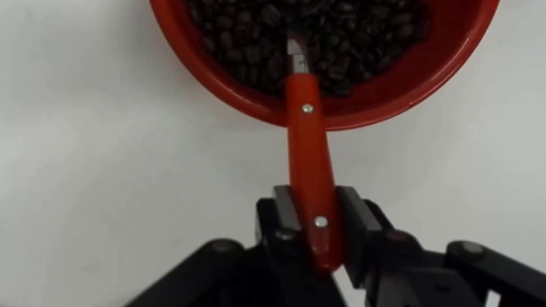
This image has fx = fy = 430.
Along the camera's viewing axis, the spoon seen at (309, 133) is 6.7in out.
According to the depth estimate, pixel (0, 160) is 9.6in from the camera.
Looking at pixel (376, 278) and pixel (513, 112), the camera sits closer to pixel (376, 278).
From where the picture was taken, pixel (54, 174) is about 9.7in away.
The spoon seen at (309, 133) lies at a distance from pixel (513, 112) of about 6.6in.
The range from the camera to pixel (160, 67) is 9.9in.
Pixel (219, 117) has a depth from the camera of 10.1in.
